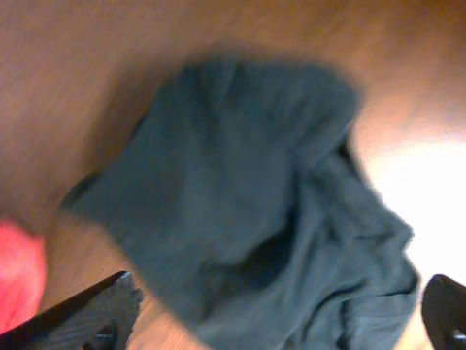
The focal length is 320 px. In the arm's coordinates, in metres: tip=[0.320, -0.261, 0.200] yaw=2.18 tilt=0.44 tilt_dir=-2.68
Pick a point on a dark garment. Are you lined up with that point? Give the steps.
Dark garment: at (259, 237)
Where the gripper would land: (266, 219)
Error right in the picture ≈ -0.005 m
Error up in the picture ≈ -0.015 m
Picture right, in the arm's axes = (cos(yaw), sin(yaw)) = (cos(2.18), sin(2.18)) = (-0.572, 0.820)
Picture up, in the arm's axes = (-sin(yaw), cos(yaw)) = (-0.820, -0.572)
Move = error right × picture right + error up × picture up = -0.005 × (-0.572, 0.820) + (-0.015) × (-0.820, -0.572) = (0.015, 0.004) m
Target = tip + move = (0.320, -0.261) + (0.015, 0.004) = (0.335, -0.257) m
Distance to move = √(0.015² + 0.004²) = 0.016 m
Lined up (within 0.02 m)? 0.016 < 0.02, so yes
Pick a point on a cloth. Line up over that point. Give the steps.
Cloth: at (7, 252)
Where the gripper would land: (266, 219)
Error right in the picture ≈ -0.221 m
Error up in the picture ≈ -0.034 m
Picture right, in the arm's axes = (cos(yaw), sin(yaw)) = (cos(2.18), sin(2.18)) = (-0.572, 0.820)
Picture up, in the arm's axes = (-sin(yaw), cos(yaw)) = (-0.820, -0.572)
Move = error right × picture right + error up × picture up = -0.221 × (-0.572, 0.820) + (-0.034) × (-0.820, -0.572) = (0.154, -0.162) m
Target = tip + move = (0.320, -0.261) + (0.154, -0.162) = (0.474, -0.423) m
Distance to move = √(0.154² + (-0.162)²) = 0.224 m
Lined up before the move (within 0.02 m)? 0.224 ≥ 0.02, so no
